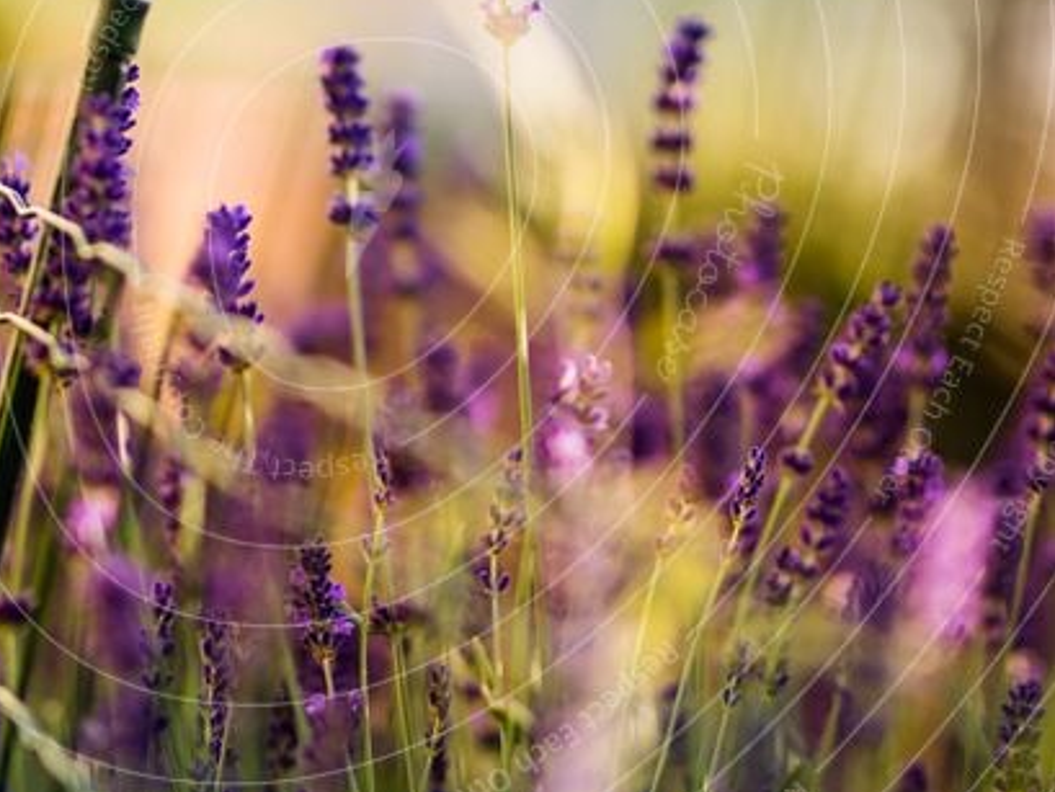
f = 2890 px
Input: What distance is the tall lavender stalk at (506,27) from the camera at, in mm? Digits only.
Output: 589
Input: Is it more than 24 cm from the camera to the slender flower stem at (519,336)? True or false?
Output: True.
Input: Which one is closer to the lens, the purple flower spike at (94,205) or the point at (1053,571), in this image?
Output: purple flower spike at (94,205)
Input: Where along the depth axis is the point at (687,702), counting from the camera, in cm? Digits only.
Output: 61.6
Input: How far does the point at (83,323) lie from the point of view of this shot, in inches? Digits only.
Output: 22.3
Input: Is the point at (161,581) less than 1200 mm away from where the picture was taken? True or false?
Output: True.
